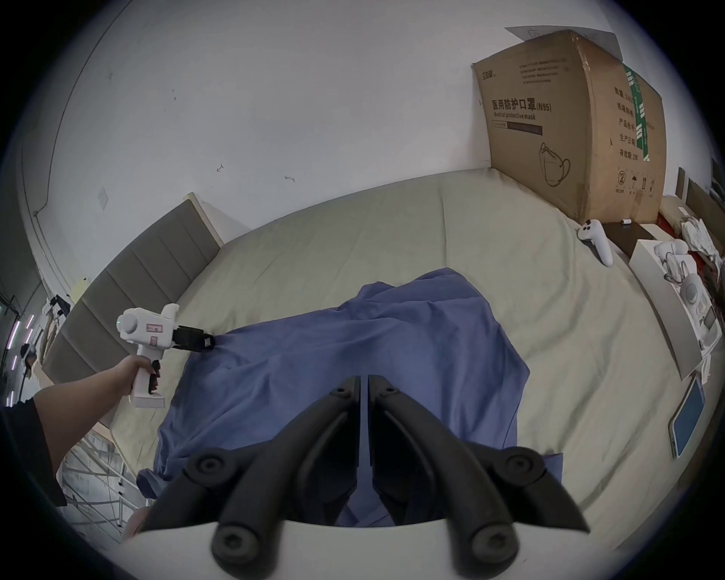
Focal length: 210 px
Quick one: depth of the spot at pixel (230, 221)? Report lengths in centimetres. 102.6 cm
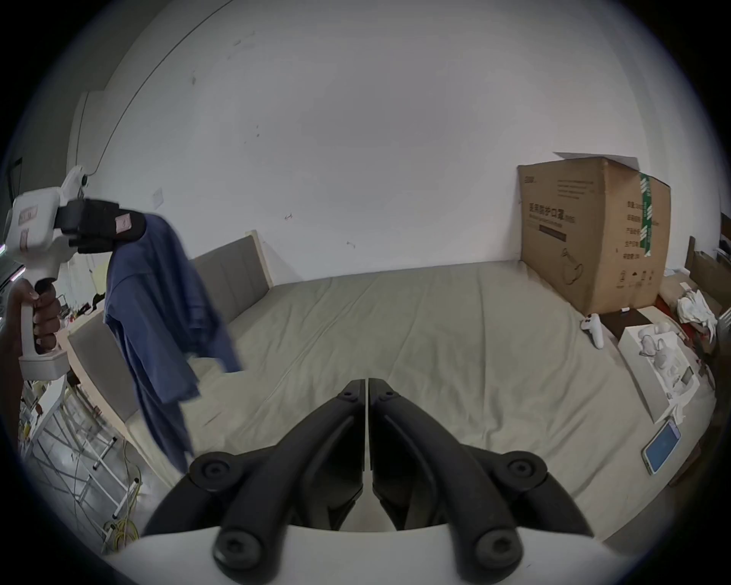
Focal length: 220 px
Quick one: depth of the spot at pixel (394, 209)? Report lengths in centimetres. 102.5 cm
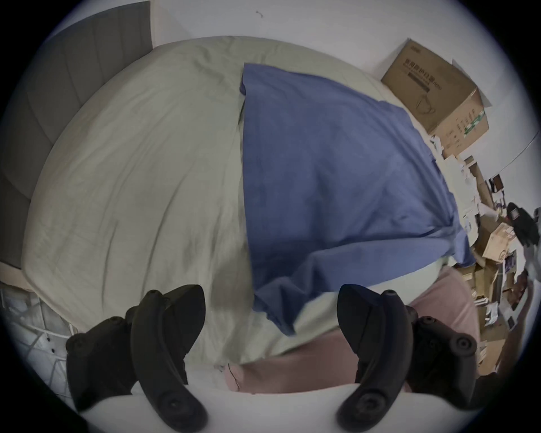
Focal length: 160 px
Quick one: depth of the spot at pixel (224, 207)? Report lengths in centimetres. 13.8 cm
